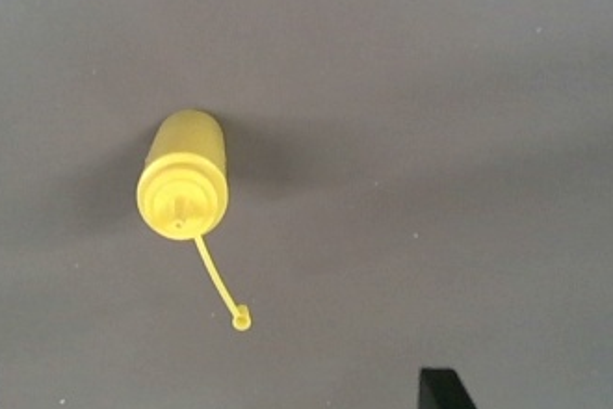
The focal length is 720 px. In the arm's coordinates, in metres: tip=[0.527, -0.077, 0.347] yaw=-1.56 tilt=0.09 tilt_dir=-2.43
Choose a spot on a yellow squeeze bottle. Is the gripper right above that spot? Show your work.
Yellow squeeze bottle: at (184, 179)
Where the gripper would land: (212, 156)
Error right in the image ≈ -0.014 m
Error up in the image ≈ -0.005 m
Image right, in the arm's axes = (cos(yaw), sin(yaw)) = (cos(-1.56), sin(-1.56)) = (0.011, -1.000)
Image up, in the arm's axes = (-sin(yaw), cos(yaw)) = (1.000, 0.011)
Move = error right × image right + error up × image up = -0.014 × (0.011, -1.000) + (-0.005) × (1.000, 0.011) = (-0.005, 0.014) m
Goal = tip + move = (0.527, -0.077) + (-0.005, 0.014) = (0.522, -0.063) m
Length of the move = √((-0.005)² + 0.014²) = 0.015 m
Lined up (within 0.02 m)? 0.015 < 0.02, so yes
